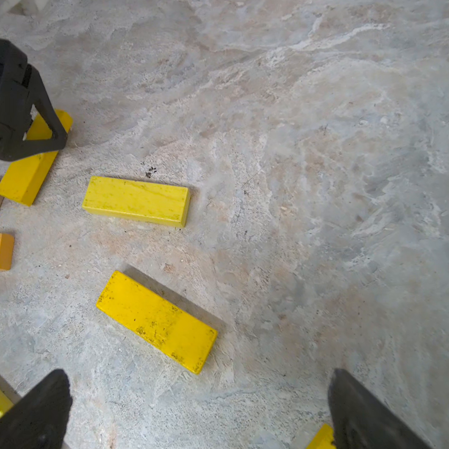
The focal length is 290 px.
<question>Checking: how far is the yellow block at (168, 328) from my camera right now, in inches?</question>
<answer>roughly 8.1 in</answer>
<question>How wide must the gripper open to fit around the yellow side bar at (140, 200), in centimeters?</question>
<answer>roughly 3.2 cm</answer>
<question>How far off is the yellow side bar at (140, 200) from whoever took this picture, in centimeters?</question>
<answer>roughly 24.4 cm</answer>
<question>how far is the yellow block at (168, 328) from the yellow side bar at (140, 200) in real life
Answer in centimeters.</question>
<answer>roughly 9.9 cm</answer>
